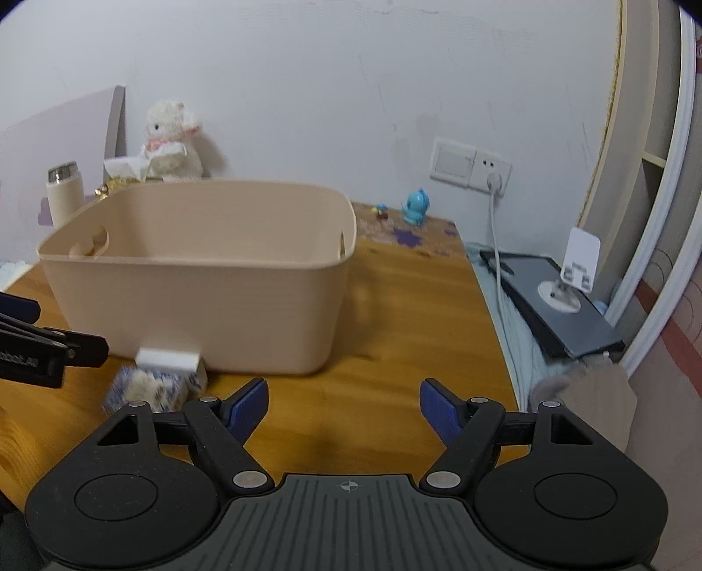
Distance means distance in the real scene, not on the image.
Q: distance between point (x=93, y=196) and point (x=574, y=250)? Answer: 1089 millimetres
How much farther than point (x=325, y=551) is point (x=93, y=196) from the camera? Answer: 587 millimetres
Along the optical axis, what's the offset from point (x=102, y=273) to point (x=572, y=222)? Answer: 450 millimetres
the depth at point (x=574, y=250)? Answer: 472 millimetres
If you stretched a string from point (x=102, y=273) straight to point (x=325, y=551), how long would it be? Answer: 237 millimetres
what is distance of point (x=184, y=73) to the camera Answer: 541 millimetres
